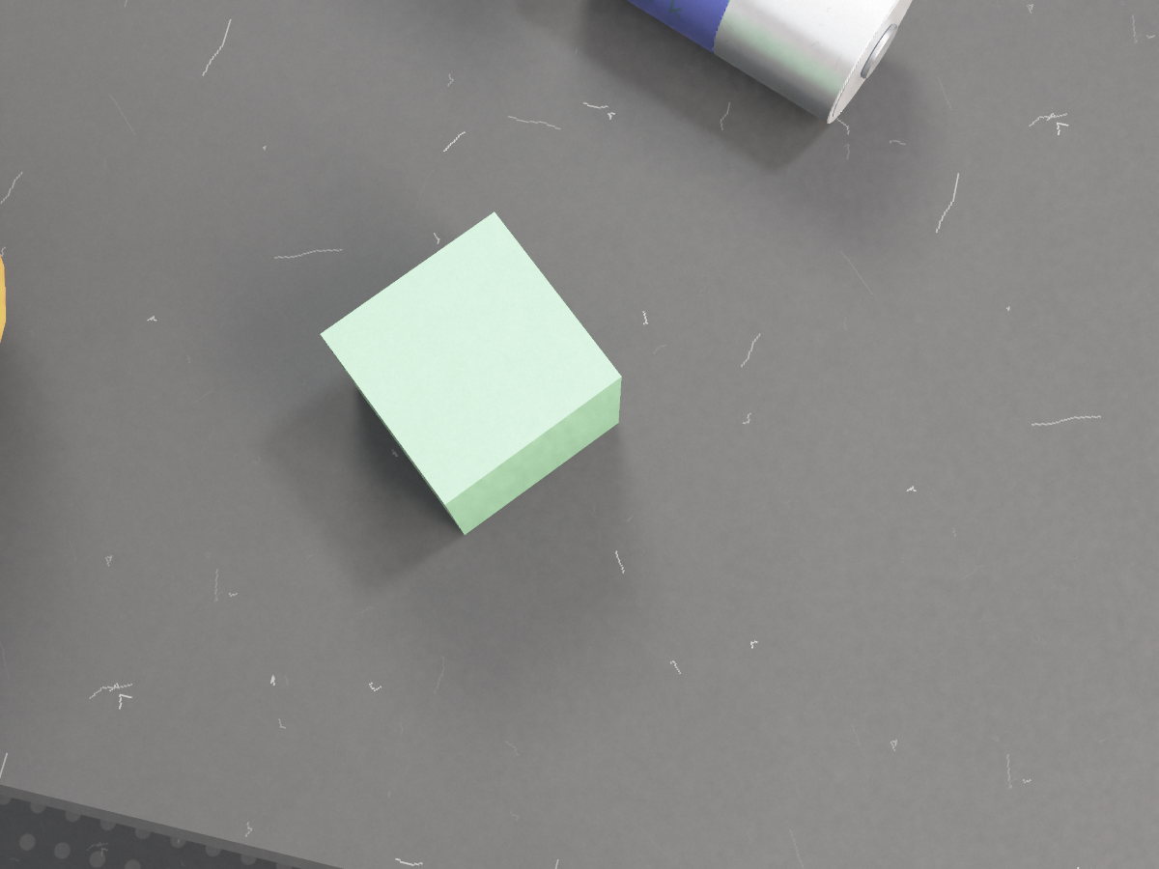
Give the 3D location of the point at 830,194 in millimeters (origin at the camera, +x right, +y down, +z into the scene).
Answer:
(50, -48, 293)

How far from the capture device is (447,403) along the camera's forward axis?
0.812ft

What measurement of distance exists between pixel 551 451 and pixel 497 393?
0.022 meters

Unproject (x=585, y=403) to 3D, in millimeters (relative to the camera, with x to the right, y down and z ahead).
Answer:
(1, -5, 247)

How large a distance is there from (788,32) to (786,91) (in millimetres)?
14

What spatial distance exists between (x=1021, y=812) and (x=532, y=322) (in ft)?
0.416

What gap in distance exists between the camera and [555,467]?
282 millimetres

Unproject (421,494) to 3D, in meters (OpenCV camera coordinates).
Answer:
(-0.030, 0.012, 0.282)

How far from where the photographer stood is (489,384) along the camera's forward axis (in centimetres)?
24.8

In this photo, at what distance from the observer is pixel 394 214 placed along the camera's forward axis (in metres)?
0.293

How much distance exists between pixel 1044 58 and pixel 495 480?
5.72 inches

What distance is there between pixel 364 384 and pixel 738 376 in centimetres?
7.7

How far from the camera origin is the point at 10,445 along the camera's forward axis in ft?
0.933

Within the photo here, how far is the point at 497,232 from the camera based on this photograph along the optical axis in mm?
253

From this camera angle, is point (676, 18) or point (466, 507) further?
point (676, 18)

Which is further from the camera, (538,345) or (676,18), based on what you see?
(676,18)

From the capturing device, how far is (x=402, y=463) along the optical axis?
0.283m

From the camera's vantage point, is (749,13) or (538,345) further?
(749,13)

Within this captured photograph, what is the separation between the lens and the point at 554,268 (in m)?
0.291

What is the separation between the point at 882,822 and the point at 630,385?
0.309ft

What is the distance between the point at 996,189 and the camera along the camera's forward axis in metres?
0.293
